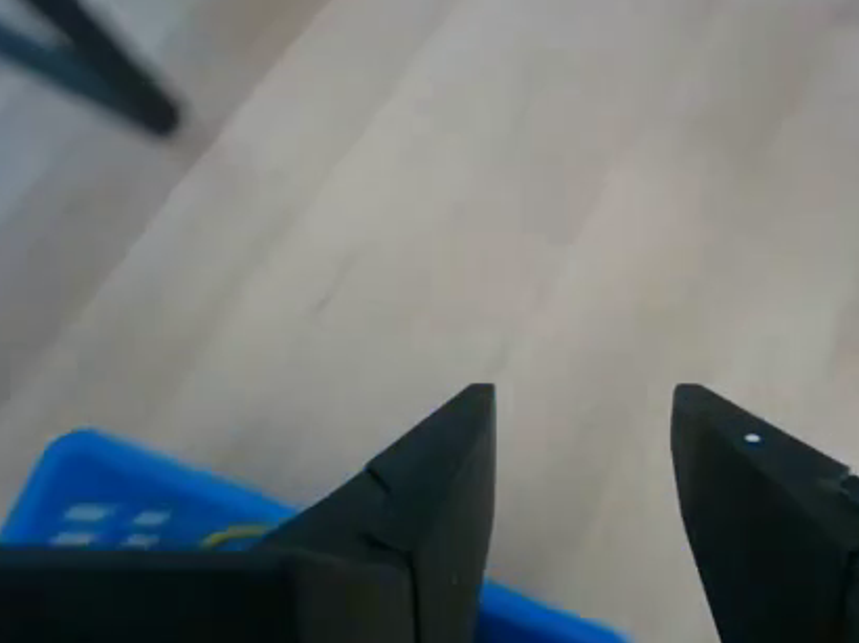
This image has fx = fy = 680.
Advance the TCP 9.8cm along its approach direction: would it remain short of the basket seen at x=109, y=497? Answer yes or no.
No.

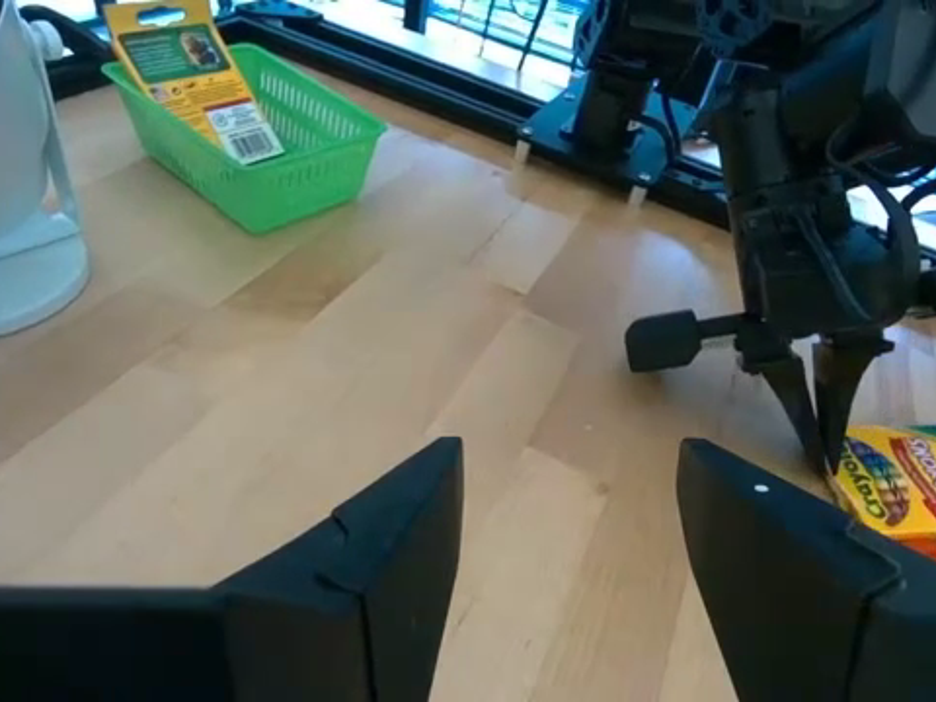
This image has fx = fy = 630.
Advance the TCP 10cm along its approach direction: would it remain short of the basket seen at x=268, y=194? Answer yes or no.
Yes.

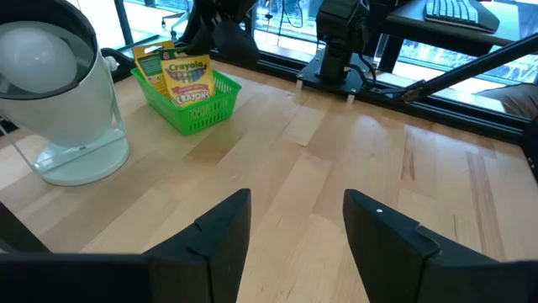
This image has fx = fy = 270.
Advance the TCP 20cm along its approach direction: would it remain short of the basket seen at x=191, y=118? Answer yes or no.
Yes.

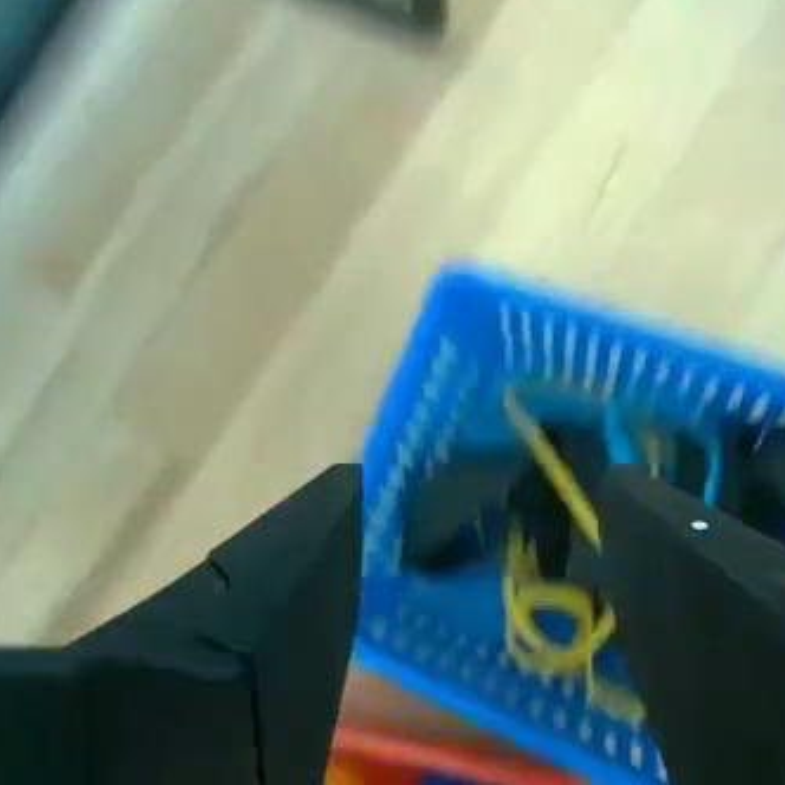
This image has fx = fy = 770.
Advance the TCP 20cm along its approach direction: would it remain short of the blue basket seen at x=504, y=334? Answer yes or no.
No.

